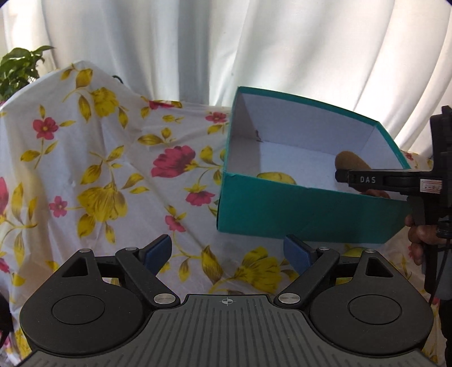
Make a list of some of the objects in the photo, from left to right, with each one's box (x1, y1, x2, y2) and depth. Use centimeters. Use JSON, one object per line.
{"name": "teal box", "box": [217, 87, 410, 244], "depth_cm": 34.1}
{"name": "yellow fruit", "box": [257, 172, 297, 185], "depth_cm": 26.2}

